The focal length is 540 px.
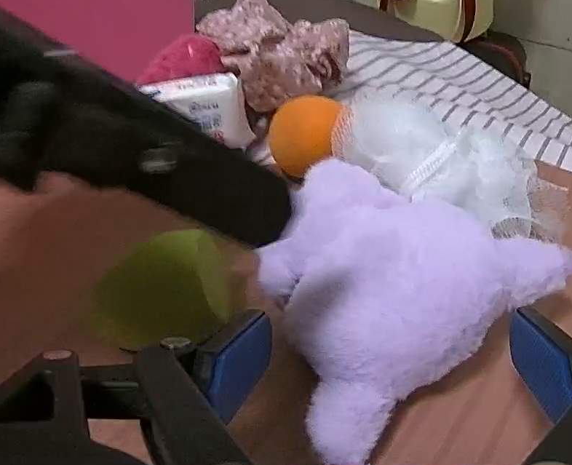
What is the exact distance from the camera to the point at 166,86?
0.257 m

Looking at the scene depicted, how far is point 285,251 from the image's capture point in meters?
0.195

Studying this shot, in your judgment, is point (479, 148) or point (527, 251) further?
point (479, 148)

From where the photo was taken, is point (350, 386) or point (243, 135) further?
point (243, 135)

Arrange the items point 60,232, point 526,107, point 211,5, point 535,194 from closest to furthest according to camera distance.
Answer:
point 535,194
point 60,232
point 526,107
point 211,5

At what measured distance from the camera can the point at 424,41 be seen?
1.466 feet

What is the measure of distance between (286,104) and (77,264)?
0.409 ft

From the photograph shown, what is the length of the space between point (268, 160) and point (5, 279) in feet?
0.480

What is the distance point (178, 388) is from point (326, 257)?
9.9 cm

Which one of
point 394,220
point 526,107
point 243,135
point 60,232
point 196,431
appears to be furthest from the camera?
point 526,107

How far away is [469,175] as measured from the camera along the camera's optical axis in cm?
19.8

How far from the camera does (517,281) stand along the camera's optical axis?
160 millimetres

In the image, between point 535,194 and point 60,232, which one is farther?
point 60,232

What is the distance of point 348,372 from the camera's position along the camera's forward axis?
0.155 m

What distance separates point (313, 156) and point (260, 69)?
0.055 m

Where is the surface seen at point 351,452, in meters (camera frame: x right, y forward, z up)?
(0.017, 0.144, -0.062)

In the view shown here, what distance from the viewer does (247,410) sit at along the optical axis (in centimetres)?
17.1

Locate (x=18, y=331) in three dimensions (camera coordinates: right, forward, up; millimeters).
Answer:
(-108, 196, -40)

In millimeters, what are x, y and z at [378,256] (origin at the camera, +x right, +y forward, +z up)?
(29, 167, -8)

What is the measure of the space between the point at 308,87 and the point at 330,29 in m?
0.036

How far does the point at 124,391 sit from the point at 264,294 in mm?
118

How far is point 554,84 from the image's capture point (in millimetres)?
869

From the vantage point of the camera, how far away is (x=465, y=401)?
170 millimetres
